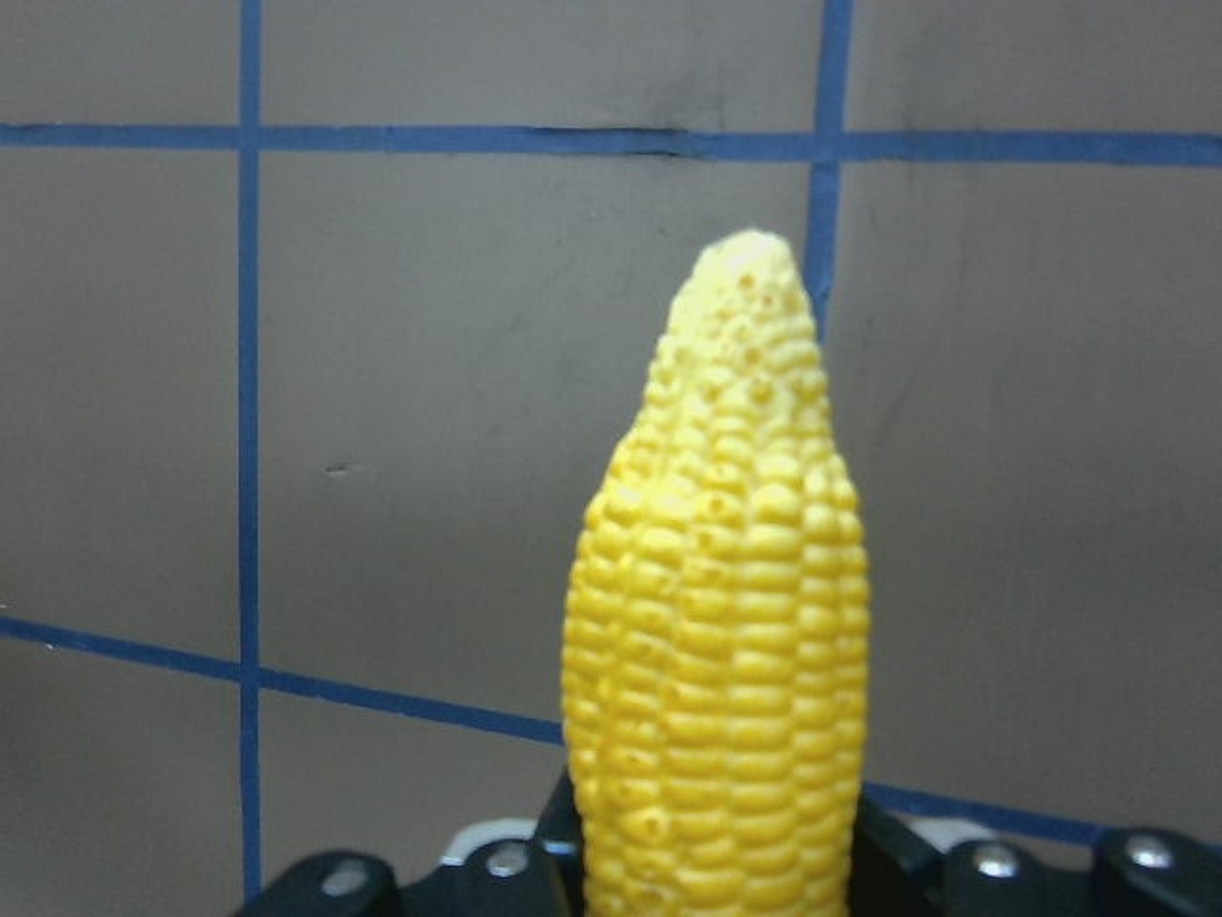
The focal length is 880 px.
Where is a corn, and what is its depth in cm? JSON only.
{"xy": [718, 619], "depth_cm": 11.8}
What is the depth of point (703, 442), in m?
0.123
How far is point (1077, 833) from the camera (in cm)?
31.3
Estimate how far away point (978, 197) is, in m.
0.295
